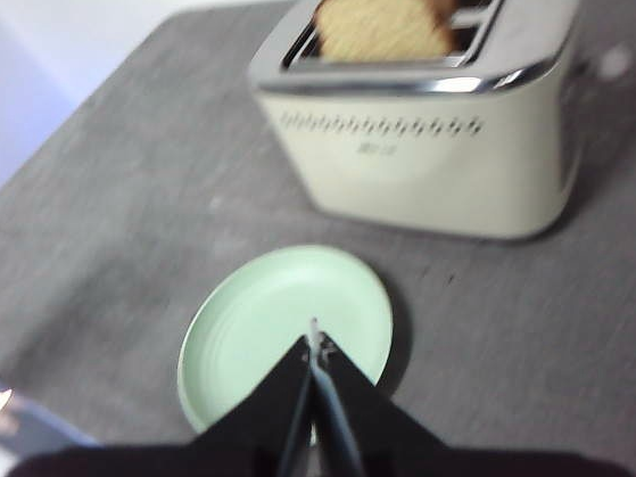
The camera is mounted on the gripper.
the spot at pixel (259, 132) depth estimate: 68.6 centimeters
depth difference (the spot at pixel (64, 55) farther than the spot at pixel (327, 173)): 79.4 centimeters
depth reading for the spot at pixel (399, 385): 40.6 centimeters
